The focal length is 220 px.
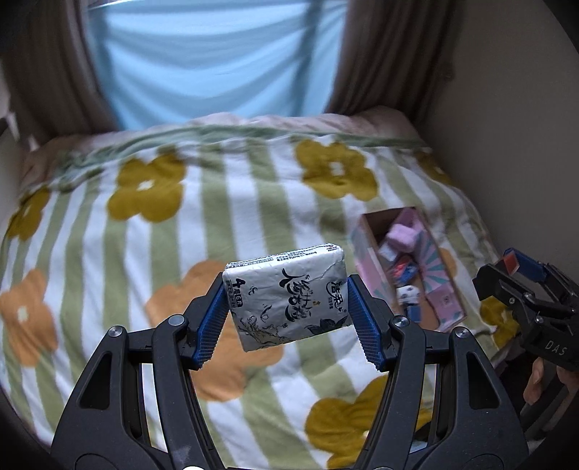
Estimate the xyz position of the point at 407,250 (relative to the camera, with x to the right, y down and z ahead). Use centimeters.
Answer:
(29.0, 6.9, 49.0)

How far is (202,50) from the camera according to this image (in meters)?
0.676

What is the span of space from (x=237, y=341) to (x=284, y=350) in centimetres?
9.2

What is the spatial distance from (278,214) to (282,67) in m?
0.773

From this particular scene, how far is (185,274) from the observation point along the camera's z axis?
0.437 metres

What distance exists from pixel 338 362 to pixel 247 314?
1.289 feet

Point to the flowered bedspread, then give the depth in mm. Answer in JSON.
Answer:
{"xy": [163, 235], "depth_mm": 461}

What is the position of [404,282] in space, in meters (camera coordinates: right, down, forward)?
(0.278, 0.147, 0.473)

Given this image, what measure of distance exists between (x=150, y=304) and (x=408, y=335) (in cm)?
47.0

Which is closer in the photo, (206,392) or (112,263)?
(206,392)

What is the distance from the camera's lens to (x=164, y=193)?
1.682ft

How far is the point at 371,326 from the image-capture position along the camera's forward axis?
7.8cm

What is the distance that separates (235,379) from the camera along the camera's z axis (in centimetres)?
33.1

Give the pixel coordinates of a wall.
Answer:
(507, 109)

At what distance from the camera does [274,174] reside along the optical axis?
0.628m

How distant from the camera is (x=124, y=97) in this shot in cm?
67.8

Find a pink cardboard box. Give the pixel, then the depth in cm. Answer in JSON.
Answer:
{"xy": [447, 304], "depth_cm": 39.7}

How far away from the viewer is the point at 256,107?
3.253 ft

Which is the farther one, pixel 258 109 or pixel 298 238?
pixel 258 109

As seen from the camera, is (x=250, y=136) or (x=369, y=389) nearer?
(x=369, y=389)

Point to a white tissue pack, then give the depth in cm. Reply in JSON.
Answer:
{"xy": [288, 297], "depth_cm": 10.1}
